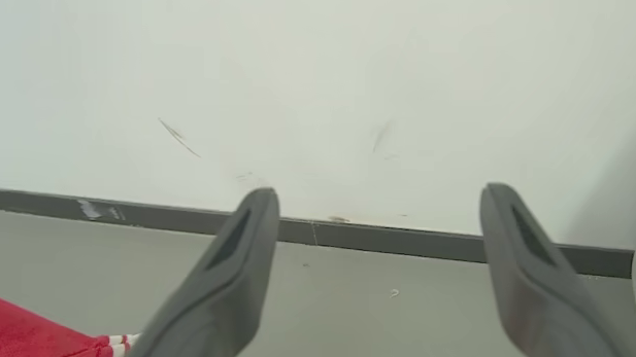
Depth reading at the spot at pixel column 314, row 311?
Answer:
59.8 centimetres.
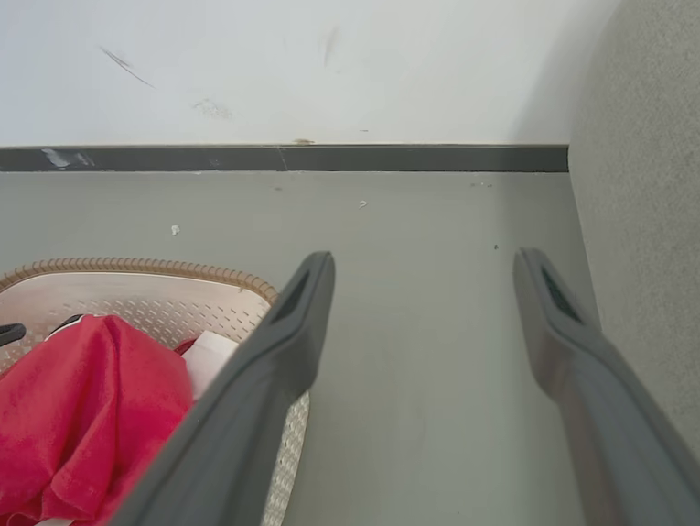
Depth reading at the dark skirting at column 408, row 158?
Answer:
58.0 centimetres.
